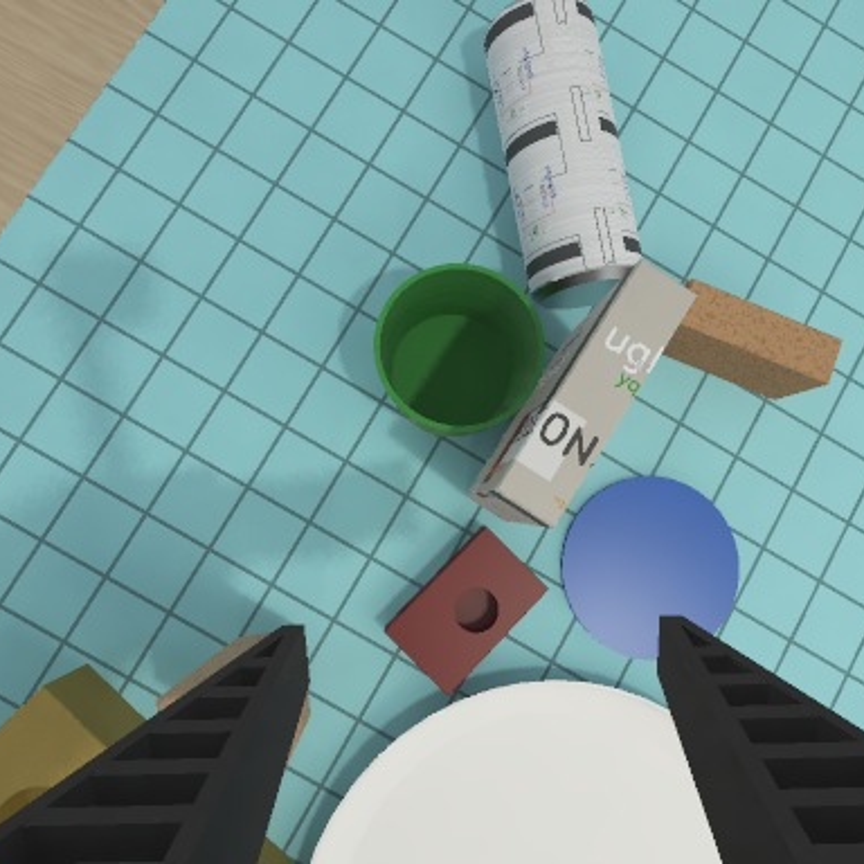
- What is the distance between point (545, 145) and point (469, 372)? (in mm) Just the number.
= 107
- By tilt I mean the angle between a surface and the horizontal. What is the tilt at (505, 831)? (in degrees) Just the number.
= 0
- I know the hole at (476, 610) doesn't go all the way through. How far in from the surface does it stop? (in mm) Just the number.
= 13
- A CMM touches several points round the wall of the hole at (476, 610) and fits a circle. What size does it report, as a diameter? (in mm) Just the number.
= 20
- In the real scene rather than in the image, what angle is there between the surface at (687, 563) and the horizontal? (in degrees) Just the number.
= 0
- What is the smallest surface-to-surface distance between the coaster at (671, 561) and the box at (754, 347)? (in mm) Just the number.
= 57
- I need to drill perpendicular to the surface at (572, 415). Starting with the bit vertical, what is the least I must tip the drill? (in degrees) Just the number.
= 0
